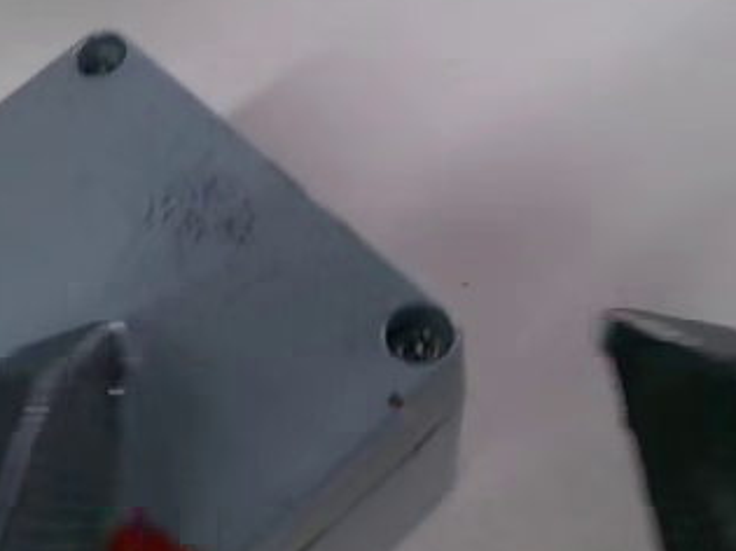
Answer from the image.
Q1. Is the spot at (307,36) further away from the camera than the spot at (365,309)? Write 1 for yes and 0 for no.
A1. 1

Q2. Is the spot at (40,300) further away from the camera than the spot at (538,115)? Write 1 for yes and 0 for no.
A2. 0

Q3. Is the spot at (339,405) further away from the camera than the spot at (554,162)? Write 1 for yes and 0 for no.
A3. 0

